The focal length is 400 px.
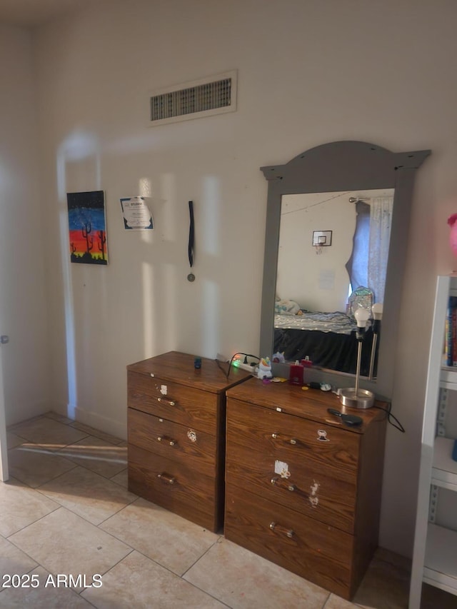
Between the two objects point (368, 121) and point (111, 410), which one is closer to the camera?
point (368, 121)

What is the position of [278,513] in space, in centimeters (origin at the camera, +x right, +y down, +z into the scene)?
(22, 91, 171)

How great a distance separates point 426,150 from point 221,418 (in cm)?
146

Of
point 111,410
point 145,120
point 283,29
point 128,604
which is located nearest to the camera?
point 128,604

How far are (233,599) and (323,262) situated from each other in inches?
57.9

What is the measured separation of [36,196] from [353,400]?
2.75 metres

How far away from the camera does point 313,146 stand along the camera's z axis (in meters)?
1.87

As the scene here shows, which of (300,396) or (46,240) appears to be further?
(46,240)

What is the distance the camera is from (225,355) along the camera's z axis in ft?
7.45

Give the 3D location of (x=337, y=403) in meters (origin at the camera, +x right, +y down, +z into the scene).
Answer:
(0.47, 0.43, 1.69)

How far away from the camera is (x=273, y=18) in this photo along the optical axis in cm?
190

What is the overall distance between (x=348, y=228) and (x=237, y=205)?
63cm

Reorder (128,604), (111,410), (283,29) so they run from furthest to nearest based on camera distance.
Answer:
(111,410), (283,29), (128,604)

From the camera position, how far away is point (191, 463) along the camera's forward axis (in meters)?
1.97

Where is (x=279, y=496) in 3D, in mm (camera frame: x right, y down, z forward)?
(220, 827, 1702)

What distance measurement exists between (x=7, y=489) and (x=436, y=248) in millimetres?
2549

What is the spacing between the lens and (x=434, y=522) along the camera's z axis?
67.9 inches

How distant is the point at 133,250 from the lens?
8.49 feet

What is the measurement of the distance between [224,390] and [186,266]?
84 cm

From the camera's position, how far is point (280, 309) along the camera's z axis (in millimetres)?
2008

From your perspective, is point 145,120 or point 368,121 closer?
point 368,121

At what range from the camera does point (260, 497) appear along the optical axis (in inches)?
69.3

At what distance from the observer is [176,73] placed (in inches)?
88.7
